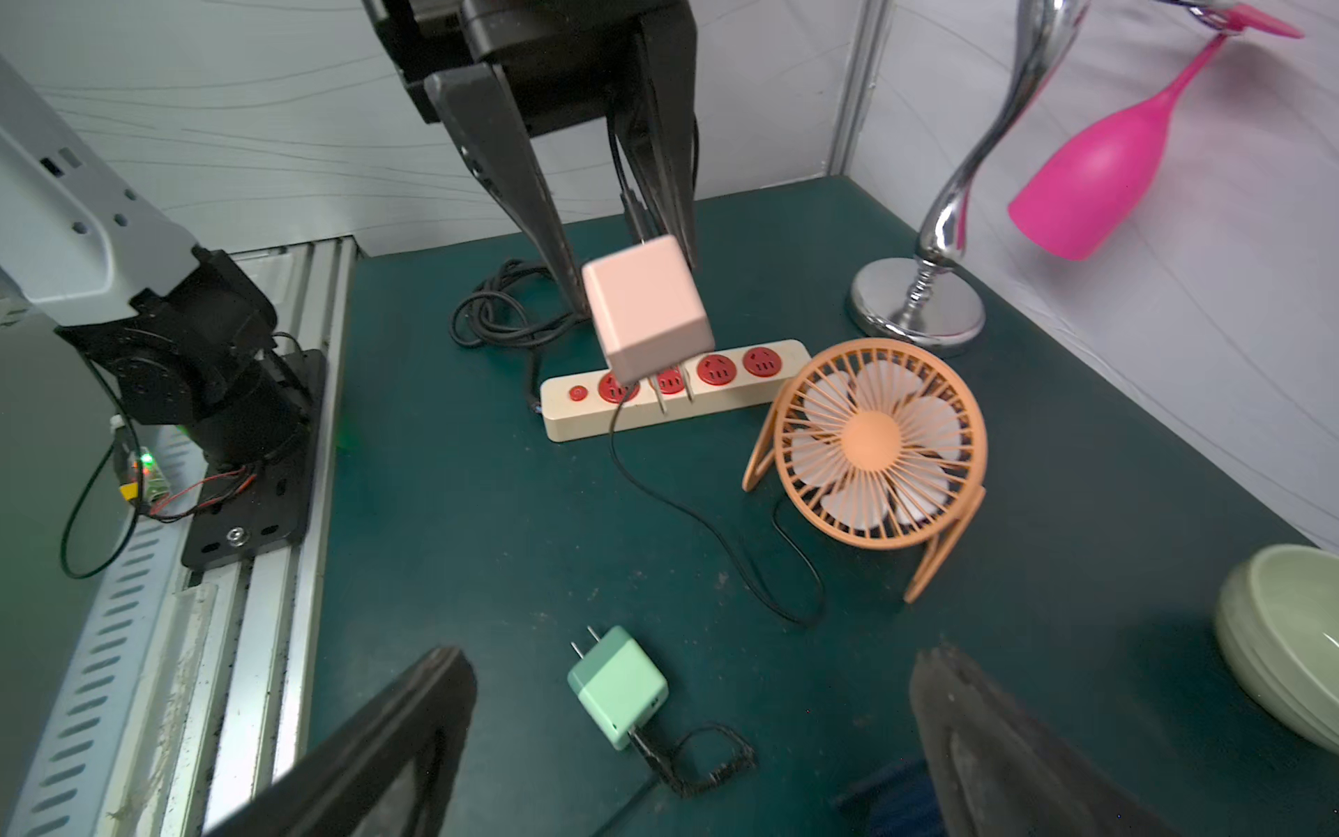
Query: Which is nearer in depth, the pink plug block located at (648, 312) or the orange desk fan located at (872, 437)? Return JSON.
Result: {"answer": "pink plug block"}
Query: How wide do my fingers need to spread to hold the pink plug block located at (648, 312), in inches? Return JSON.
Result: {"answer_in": 1.4}
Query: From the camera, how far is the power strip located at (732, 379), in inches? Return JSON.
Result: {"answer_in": 17.1}
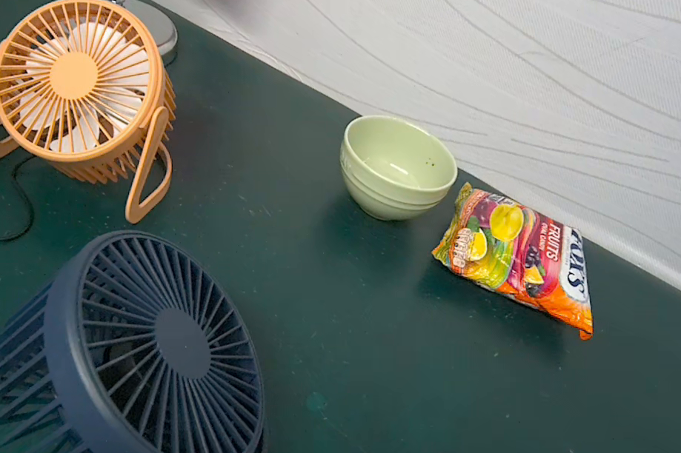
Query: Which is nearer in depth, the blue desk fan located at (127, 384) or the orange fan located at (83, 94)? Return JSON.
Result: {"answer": "blue desk fan"}
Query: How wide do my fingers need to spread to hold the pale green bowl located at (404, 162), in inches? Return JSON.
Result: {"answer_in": 4.6}
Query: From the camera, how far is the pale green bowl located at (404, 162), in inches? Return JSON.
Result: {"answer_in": 21.2}
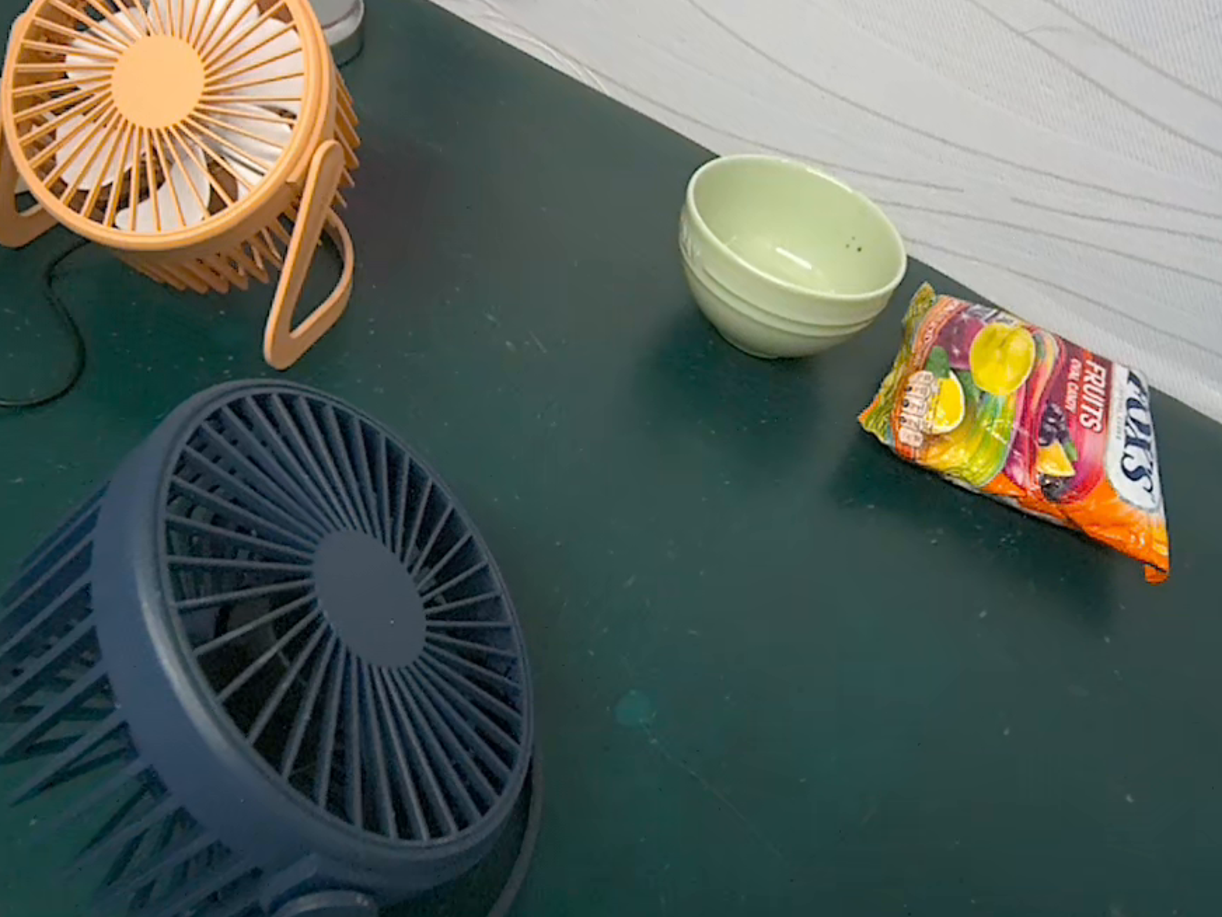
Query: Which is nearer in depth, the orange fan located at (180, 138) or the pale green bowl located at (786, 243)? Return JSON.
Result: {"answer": "orange fan"}
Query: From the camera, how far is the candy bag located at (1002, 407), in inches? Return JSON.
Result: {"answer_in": 18.1}
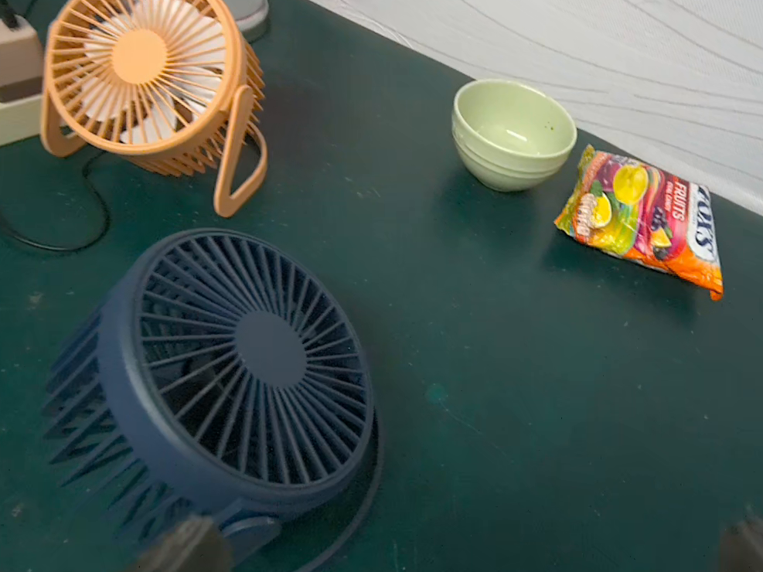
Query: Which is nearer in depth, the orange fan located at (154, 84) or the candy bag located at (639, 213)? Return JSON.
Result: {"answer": "orange fan"}
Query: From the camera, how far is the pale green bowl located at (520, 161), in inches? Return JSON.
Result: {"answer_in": 17.8}
